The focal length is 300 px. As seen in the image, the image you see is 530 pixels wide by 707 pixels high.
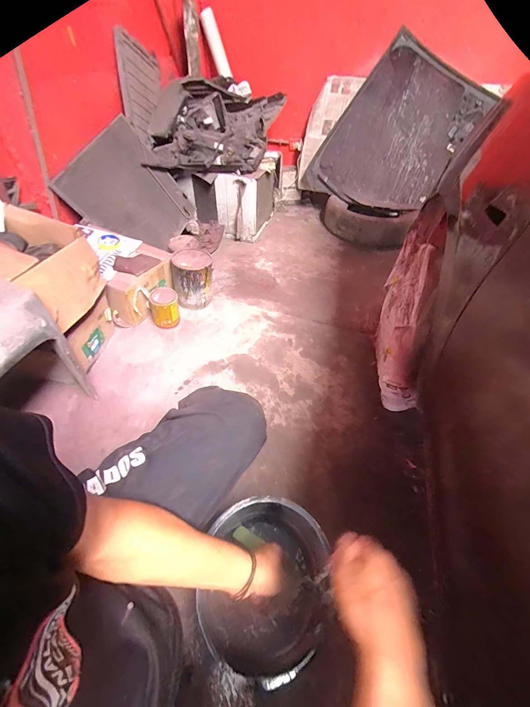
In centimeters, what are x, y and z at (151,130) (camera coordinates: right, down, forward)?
(-42.9, -84.3, 111.7)

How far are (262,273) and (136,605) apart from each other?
4.643 ft

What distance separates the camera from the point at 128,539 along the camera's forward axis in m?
0.332

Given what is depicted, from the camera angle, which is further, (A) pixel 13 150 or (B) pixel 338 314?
(B) pixel 338 314

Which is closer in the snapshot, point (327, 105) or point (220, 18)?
point (220, 18)

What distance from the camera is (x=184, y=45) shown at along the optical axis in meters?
1.057

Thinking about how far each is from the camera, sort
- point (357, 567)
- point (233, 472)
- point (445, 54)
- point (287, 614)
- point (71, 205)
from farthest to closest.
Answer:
point (445, 54) → point (71, 205) → point (287, 614) → point (233, 472) → point (357, 567)

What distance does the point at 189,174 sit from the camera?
4.467ft

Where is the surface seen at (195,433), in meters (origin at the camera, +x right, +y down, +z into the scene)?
(-0.099, 0.113, 0.420)

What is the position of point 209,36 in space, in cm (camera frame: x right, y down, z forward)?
(-21.5, -122.6, 114.2)

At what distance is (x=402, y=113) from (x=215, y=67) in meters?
0.864

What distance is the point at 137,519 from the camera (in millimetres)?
342

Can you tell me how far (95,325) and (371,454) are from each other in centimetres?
98.4

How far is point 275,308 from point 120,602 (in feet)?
3.860

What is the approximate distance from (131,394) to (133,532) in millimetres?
697

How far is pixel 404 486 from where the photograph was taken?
0.899 meters

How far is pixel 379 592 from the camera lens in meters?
0.295

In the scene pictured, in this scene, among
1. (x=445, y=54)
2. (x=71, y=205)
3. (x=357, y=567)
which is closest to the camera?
(x=357, y=567)

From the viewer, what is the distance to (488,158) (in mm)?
743

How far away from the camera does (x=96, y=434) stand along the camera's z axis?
86.6 centimetres

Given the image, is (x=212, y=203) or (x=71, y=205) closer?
(x=71, y=205)

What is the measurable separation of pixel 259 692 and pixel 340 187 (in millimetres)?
1986

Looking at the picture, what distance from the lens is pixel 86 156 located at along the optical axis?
933mm
